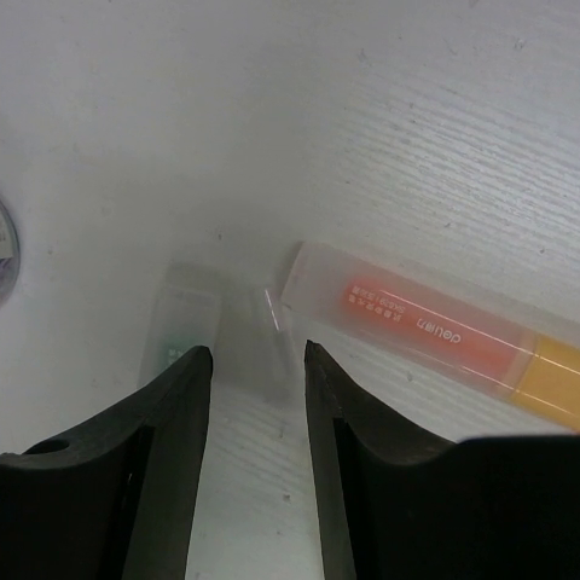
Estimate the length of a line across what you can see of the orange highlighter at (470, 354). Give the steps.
True size ≈ 2.3 cm
Endpoints: (460, 379), (488, 313)
Size in the image = √((488 − 460)² + (379 − 313)²) = 72 px
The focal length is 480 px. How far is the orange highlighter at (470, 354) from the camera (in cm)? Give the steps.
Depth = focal length × true size ÷ size in the image = 480 × 2.3 ÷ 72 = 15.3 cm
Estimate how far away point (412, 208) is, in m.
0.154
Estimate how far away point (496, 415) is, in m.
0.160
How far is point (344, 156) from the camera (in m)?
0.155
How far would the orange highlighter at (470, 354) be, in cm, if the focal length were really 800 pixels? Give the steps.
Depth = focal length × true size ÷ size in the image = 800 × 2.3 ÷ 72 = 25.6 cm
